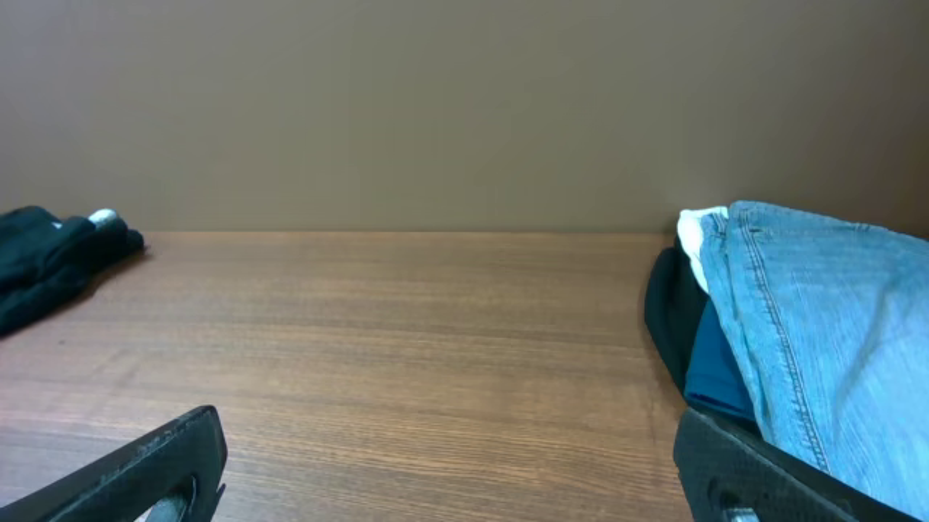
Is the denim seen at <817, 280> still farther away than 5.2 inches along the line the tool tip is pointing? yes
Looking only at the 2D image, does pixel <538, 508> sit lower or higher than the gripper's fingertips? In the 2D image, pixel <538, 508> appears lower than the gripper's fingertips.
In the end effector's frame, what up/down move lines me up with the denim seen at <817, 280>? The gripper should go 4.3 inches down.
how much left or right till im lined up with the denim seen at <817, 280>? Around 11.9 inches right.
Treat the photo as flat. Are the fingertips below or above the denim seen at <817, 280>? The fingertips appear below the denim seen at <817, 280> in the photo.
